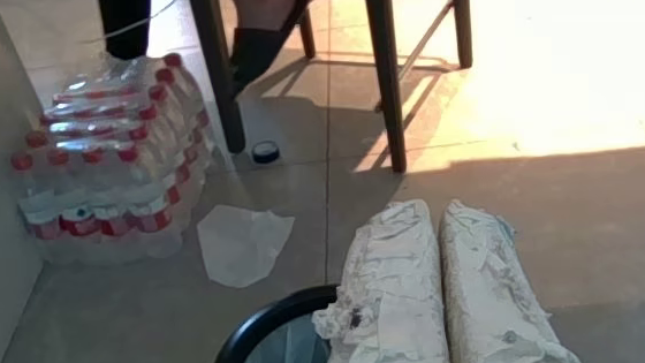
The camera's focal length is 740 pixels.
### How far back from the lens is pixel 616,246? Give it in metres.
1.15

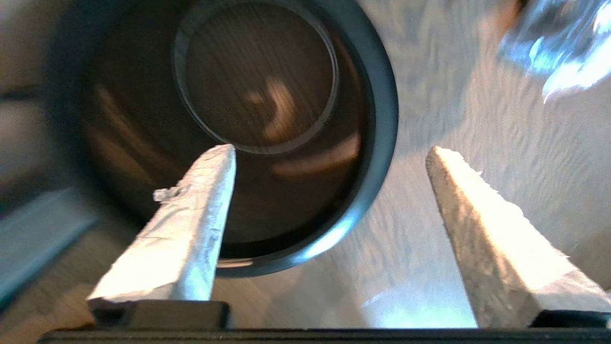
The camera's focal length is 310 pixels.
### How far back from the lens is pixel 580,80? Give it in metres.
0.52

